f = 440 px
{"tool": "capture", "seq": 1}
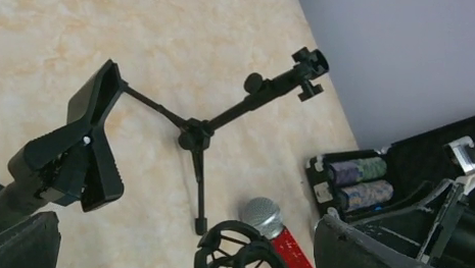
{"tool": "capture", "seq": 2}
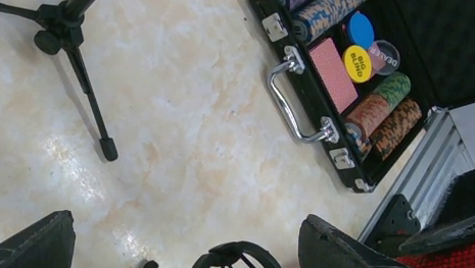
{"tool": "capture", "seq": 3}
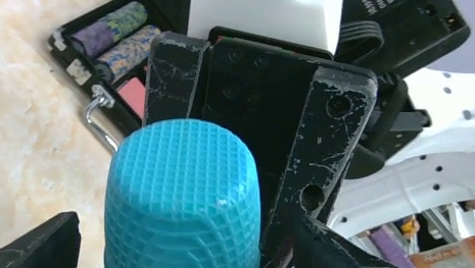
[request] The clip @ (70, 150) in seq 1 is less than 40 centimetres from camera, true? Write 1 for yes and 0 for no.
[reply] 1
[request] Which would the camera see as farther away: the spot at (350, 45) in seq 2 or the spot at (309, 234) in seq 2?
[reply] The spot at (350, 45) in seq 2.
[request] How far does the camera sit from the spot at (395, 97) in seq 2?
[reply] About 64.1 centimetres.
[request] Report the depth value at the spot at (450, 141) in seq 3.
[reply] About 35.5 centimetres.
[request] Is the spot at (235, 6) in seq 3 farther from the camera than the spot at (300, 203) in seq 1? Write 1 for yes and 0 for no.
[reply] 0
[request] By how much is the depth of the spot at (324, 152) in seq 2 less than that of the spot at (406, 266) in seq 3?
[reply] 41.4 centimetres.
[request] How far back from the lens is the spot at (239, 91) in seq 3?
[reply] About 17.4 centimetres.
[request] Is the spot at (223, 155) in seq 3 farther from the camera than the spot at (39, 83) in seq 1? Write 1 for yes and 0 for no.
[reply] 0
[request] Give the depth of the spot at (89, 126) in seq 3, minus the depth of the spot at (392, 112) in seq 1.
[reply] -36.7 centimetres.
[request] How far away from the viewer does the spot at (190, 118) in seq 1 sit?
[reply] About 54.3 centimetres.
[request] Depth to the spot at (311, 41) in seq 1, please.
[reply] About 91.9 centimetres.
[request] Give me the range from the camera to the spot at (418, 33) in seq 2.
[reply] About 68.0 centimetres.
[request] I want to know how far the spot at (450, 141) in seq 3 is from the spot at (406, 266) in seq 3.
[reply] About 74.0 centimetres.
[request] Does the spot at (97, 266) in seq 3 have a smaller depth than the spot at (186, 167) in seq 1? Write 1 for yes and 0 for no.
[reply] 1
